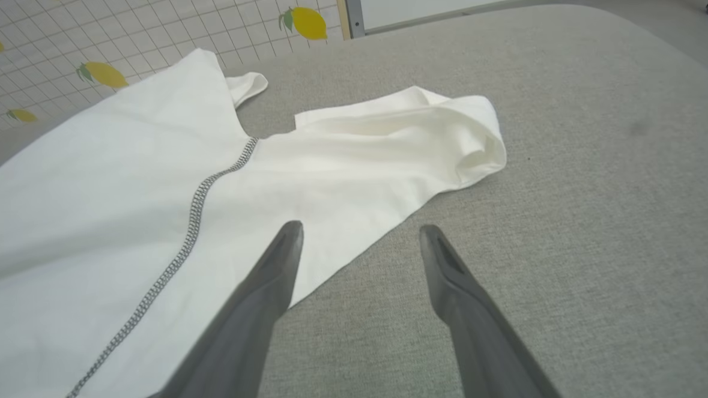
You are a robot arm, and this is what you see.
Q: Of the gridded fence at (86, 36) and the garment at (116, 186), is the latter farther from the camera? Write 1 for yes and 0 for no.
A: 0
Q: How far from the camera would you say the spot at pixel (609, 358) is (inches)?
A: 5.4in
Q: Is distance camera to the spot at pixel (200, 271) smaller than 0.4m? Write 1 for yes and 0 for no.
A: 1
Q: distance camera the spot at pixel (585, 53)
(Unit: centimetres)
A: 27.7cm
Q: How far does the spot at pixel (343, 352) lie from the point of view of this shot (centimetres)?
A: 14.9cm
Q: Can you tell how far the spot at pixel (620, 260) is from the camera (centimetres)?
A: 16.1cm
